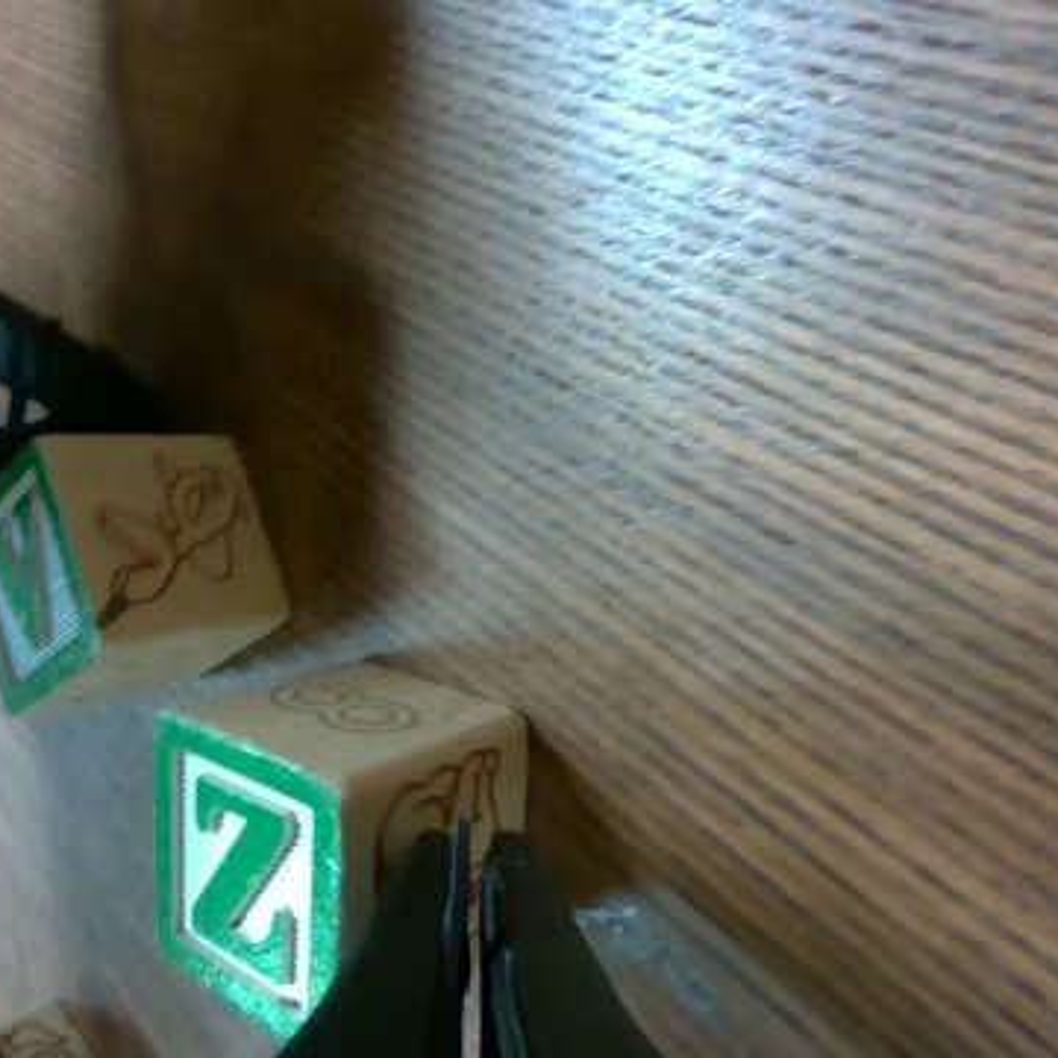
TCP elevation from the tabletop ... 1.8cm
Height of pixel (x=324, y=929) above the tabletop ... 2.9cm
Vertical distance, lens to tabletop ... 8.9cm
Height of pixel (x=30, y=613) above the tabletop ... 2.9cm
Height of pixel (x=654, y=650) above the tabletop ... 0.0cm
